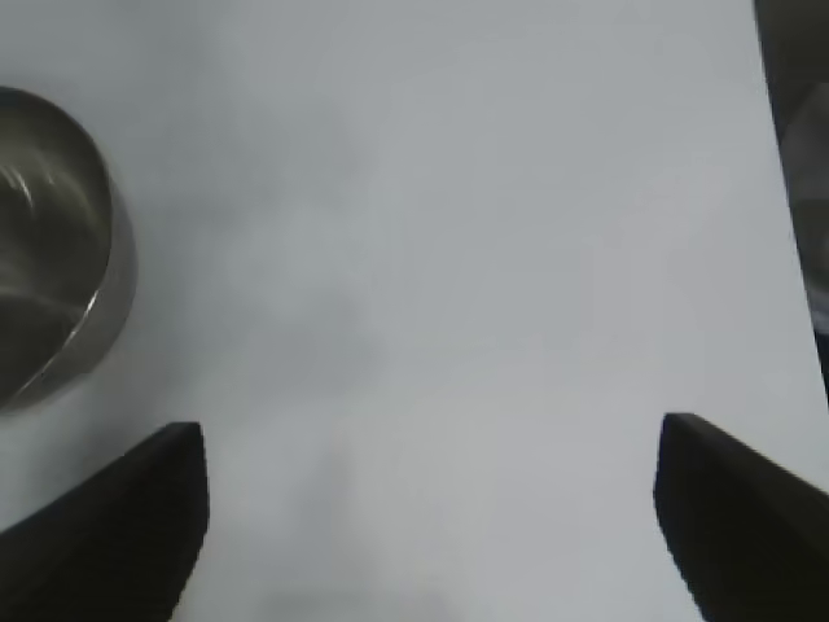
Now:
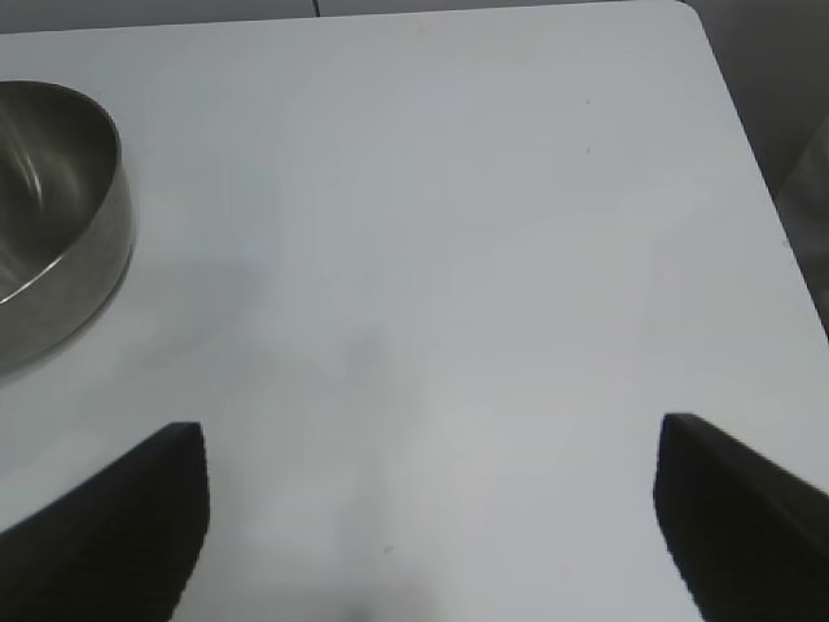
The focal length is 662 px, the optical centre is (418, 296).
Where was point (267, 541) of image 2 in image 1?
[302, 563]
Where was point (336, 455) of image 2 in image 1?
[355, 482]
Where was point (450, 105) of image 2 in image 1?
[458, 48]
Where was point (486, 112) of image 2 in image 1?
[498, 58]
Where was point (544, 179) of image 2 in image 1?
[558, 157]
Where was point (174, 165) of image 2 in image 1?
[163, 136]
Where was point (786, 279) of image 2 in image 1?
[792, 289]
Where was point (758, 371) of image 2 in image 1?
[747, 396]
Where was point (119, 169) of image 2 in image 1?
[115, 210]
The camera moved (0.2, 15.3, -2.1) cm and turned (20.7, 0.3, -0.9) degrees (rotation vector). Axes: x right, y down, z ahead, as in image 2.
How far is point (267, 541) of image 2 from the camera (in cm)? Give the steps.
Same point in image 1: (302, 563)
Lens distortion: small
With the camera's turn undone = (302, 563) rotated by (-20.7, -0.3, 0.9) degrees = (260, 904)
Shift in y = 904 − 541 = 363 px
Pixels from centre = 904 − 296 = 608 px
Depth = (focal length × move down − pixels from centre × move ahead) / shift = (662 × 15.3 − 608 × (-2.1)) / 363 = (10128.6 − (-1276.8)) / 363 = 11405.4 / 363 = 31.4 cm
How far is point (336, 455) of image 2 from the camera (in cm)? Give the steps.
Same point in image 1: (355, 482)
Lens distortion: small
With the camera's turn undone = (355, 482) rotated by (-20.7, -0.3, 0.9) degrees = (333, 783)
Shift in y = 783 − 455 = 328 px
Pixels from centre = 783 − 296 = 487 px
Depth = (focal length × move down − pixels from centre × move ahead) / shift = (662 × 15.3 − 487 × (-2.1)) / 328 = (10128.6 − (-1022.7)) / 328 = 11151.3 / 328 = 34.0 cm
